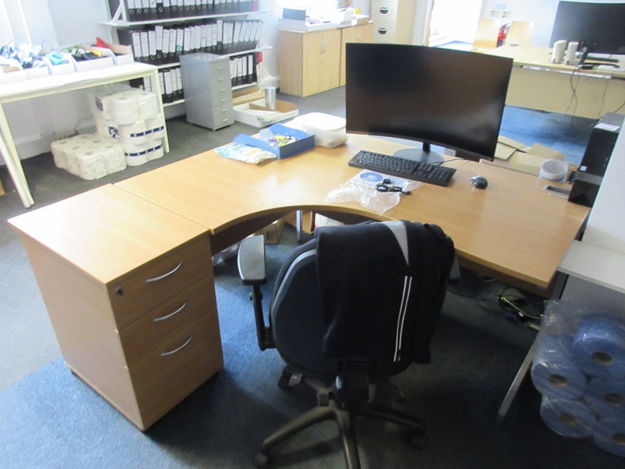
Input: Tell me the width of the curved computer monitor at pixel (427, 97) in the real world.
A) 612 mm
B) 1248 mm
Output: A
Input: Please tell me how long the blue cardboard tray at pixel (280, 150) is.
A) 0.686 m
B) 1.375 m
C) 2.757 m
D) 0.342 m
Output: D
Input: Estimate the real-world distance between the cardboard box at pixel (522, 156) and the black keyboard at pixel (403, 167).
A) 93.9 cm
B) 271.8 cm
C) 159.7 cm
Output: A
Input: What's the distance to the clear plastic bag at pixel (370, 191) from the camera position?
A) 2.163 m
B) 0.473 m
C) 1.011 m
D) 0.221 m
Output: A
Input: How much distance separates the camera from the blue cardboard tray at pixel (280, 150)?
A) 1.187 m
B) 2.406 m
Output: B
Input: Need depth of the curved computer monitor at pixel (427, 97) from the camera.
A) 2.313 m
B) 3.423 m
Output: A
